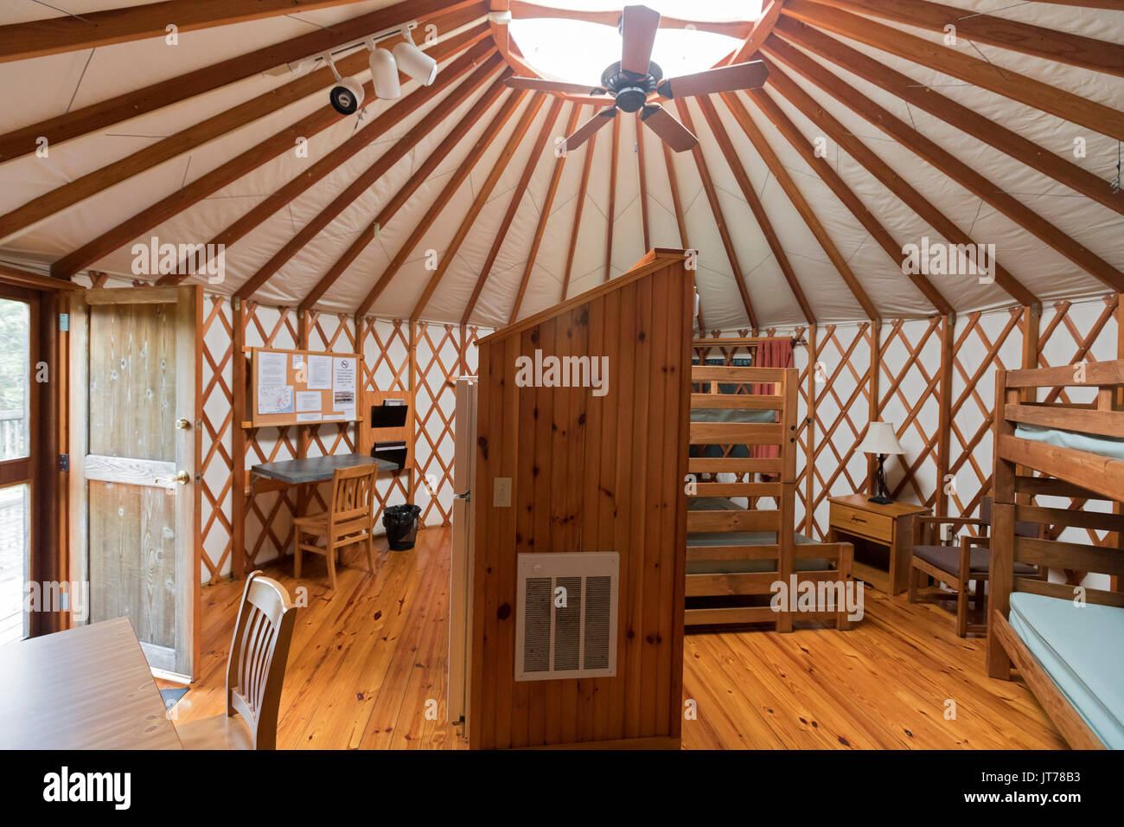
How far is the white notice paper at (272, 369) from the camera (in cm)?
370.3
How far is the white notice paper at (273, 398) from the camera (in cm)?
373.3
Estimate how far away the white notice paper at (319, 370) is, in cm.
406.2
